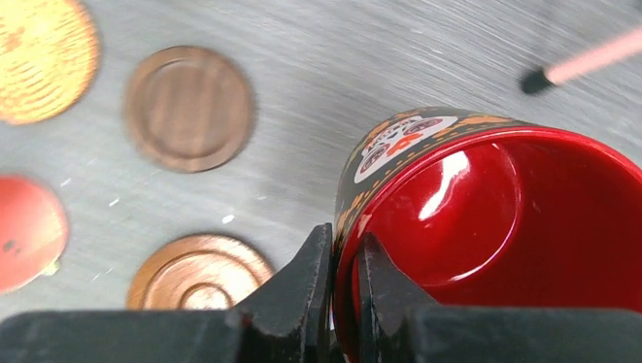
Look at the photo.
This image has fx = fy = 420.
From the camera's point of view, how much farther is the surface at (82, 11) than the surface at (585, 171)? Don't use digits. Seventeen centimetres.
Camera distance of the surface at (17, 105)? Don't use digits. Thirty centimetres.
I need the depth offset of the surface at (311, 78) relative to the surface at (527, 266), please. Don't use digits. Fifteen centimetres.
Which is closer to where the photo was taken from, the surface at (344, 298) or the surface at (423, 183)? The surface at (344, 298).
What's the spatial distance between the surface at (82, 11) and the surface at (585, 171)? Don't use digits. Thirty-three centimetres.
